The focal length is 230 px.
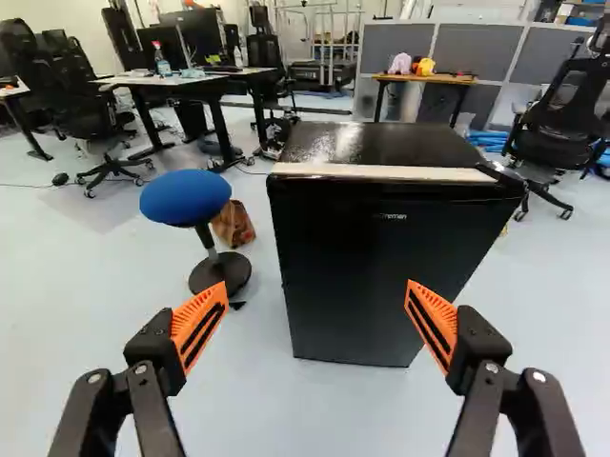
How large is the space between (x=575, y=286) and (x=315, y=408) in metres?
1.484

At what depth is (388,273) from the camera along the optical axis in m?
0.543

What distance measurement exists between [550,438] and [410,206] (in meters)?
0.377

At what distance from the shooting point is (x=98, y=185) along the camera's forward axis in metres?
2.165

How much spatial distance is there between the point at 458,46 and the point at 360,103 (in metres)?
1.211

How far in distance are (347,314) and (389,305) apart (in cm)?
12.7

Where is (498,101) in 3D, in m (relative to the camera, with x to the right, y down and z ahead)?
(2.091, -1.556, 2.534)

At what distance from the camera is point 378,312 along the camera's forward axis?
2.145 ft

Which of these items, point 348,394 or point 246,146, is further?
point 246,146

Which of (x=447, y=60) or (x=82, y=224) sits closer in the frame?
(x=82, y=224)

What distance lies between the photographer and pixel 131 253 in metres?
1.398

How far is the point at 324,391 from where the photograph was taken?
83.9 centimetres

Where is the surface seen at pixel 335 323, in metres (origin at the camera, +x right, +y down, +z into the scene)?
(0.063, 0.269, 0.715)

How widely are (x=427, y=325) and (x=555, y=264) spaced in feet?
5.802

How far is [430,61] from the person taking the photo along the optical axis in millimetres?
2319

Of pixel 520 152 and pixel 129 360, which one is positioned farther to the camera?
pixel 520 152

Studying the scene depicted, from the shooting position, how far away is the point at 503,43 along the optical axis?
87.22 inches

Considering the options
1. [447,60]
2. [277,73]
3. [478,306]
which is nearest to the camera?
[478,306]

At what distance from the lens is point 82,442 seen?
0.076m

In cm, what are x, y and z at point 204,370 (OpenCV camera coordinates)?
(-43.7, 52.7, 89.3)

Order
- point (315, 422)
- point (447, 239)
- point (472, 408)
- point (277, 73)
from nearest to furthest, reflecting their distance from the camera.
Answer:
point (472, 408), point (447, 239), point (315, 422), point (277, 73)

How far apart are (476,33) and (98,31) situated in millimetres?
6116

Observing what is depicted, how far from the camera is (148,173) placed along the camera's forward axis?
7.574ft
